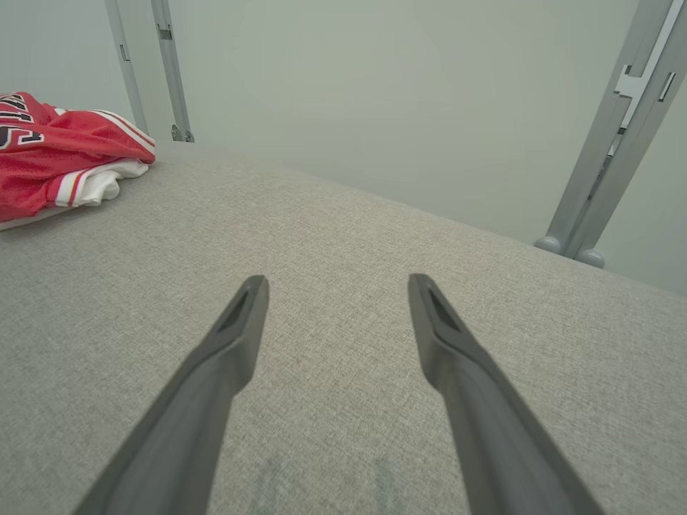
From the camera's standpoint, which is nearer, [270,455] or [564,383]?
[270,455]

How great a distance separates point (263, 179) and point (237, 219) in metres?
0.10

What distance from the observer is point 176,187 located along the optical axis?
14.33 inches

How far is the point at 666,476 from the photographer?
0.15 meters

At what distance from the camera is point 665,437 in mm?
169

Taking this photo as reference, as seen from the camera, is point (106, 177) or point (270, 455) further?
point (106, 177)

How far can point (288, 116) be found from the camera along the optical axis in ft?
2.48

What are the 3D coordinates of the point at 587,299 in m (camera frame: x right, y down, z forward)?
(0.174, 0.030, 0.258)

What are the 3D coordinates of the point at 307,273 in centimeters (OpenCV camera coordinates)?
(-2.5, 1.1, 25.1)

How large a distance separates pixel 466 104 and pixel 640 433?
50.5 centimetres

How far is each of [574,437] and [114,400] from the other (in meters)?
0.22

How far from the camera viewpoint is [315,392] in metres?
0.17

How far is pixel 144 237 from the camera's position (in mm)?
282

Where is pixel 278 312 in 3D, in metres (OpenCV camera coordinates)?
(-0.040, 0.034, 0.217)

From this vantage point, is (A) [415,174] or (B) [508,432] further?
(A) [415,174]

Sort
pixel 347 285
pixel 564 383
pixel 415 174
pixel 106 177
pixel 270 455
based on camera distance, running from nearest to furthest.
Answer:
pixel 270 455 → pixel 564 383 → pixel 347 285 → pixel 106 177 → pixel 415 174

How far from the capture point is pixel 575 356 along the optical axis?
0.680ft

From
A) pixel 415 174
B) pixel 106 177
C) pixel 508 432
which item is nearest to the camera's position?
pixel 508 432

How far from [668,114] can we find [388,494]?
1.815 feet

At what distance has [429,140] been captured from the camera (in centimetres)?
61.1

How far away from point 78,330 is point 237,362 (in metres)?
0.18

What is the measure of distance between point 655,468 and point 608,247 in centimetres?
47.1

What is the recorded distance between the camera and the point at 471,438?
67mm
